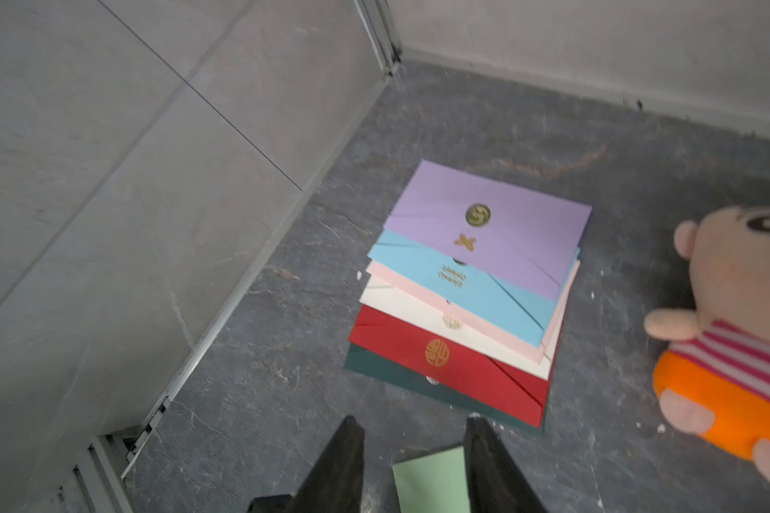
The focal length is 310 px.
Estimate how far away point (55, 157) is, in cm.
30.3
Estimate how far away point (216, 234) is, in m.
0.456
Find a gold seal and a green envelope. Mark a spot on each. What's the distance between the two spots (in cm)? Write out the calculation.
Gold seal: pixel (435, 349), depth ≈ 33.1 cm
Green envelope: pixel (365, 363), depth ≈ 35.1 cm
Gap across the image ≈ 8.1 cm
Depth gap = 35.1 − 33.1 = 2.0 cm
Total distance = √(gap across the image² + depth gap²) = √(8.1² + 2.0²) = 8.3 cm
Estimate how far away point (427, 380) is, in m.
0.326
